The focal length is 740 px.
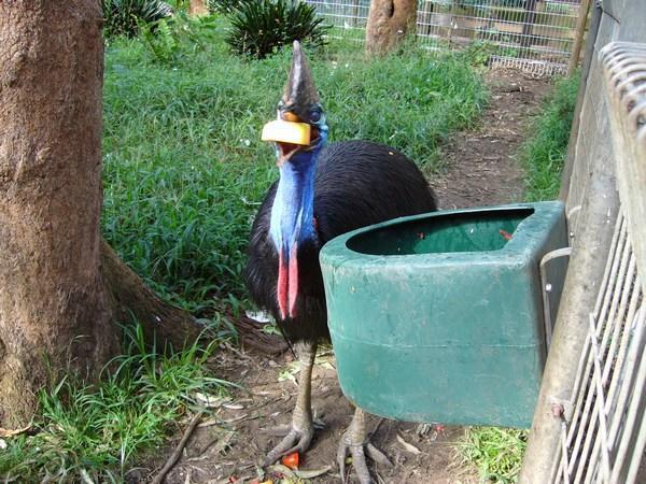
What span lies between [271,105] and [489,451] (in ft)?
12.3

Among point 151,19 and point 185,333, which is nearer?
point 185,333

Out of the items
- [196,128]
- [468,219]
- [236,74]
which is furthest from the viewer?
[236,74]

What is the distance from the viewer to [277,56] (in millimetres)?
7344

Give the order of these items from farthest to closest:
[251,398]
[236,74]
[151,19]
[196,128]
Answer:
[151,19]
[236,74]
[196,128]
[251,398]

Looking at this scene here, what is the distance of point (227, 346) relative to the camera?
3.18 meters

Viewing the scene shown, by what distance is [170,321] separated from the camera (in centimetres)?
302

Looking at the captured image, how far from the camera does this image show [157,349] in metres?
2.98

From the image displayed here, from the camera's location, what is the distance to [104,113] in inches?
207

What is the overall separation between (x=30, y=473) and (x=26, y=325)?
18.7 inches

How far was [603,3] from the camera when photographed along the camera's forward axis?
3.21 metres

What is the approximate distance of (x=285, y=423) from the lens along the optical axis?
2.86 meters

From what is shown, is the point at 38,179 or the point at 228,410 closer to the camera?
the point at 38,179

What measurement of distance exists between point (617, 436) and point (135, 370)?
213 cm

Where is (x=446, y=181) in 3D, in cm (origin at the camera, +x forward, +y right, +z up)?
(529, 88, 43)

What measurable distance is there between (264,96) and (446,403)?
177 inches

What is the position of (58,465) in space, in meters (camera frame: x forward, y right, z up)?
(2.38, -0.85, -0.72)

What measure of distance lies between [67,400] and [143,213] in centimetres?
135

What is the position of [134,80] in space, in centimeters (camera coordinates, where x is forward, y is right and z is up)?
(591, -151, 129)

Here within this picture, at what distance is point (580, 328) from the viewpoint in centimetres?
135

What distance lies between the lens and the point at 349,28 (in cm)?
959

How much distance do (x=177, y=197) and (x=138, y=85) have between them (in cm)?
215
